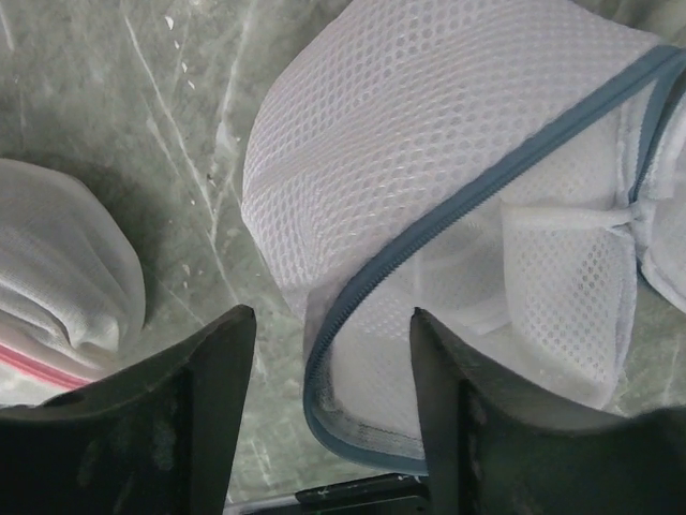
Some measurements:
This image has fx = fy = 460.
**Of point 285,385 and point 399,142, which lies nearer to the camera?
a. point 399,142
b. point 285,385**
a

**Could you estimate how far point 139,367 is from the camera?
a. 0.093 meters
b. 0.177 meters**
a

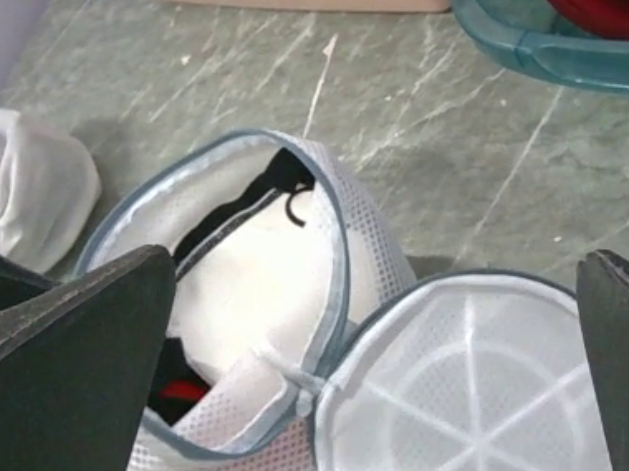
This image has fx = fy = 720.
**Of point 70,142 and point 404,453, which lies nearer to the camera?
a. point 70,142
b. point 404,453**
b

**Could you estimate how far point 298,309 is from the camera?
a. 0.119 meters
b. 0.367 meters
c. 0.209 meters
d. 0.068 meters**
b

